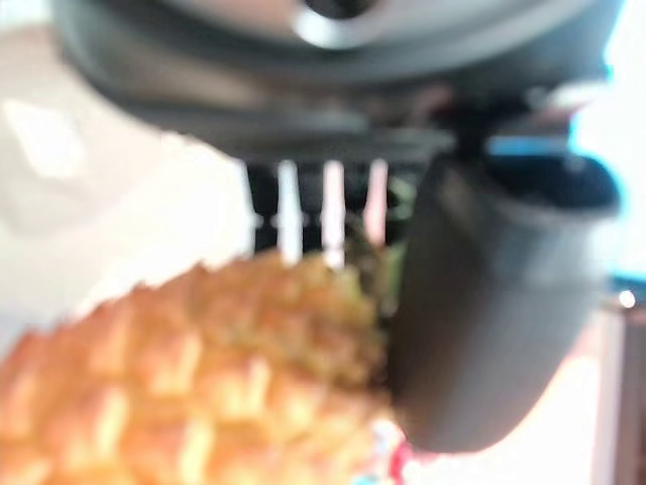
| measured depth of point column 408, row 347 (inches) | 3 |
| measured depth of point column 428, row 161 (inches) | 3 |
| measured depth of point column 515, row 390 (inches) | 3 |
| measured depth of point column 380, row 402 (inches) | 4 |
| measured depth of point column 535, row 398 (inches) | 3 |
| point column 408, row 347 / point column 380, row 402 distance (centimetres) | 2 |
